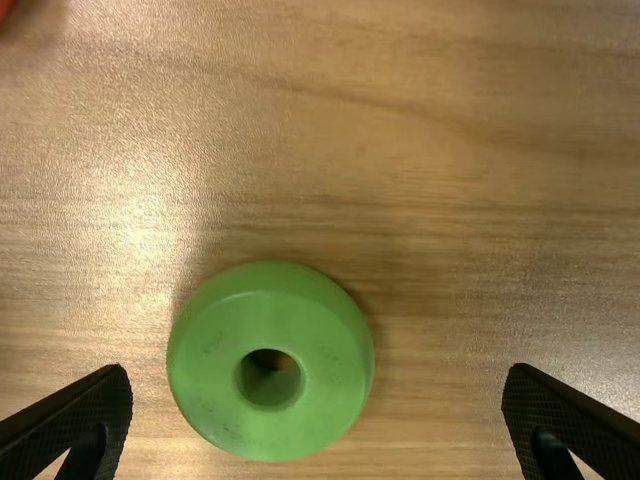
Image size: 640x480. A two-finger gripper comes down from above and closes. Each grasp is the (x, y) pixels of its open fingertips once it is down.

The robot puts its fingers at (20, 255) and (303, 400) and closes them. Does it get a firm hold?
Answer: No

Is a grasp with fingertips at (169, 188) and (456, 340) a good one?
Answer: No

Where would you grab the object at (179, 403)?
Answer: [[137, 321], [405, 367]]

